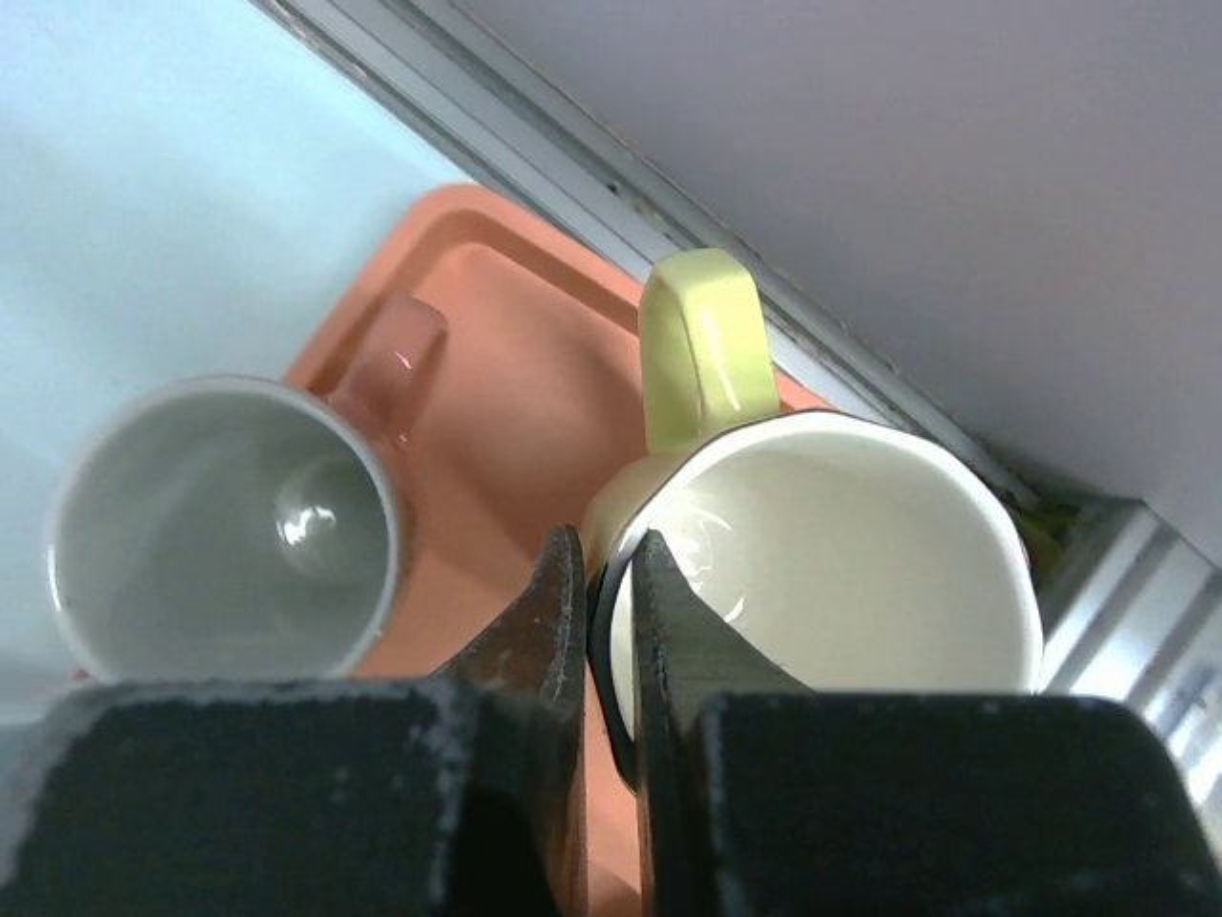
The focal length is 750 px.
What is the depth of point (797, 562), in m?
0.18
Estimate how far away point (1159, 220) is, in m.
0.17
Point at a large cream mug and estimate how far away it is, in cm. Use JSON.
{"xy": [833, 533], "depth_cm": 17.1}
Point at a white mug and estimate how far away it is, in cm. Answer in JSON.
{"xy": [226, 533], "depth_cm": 18.5}
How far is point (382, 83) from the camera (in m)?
0.27
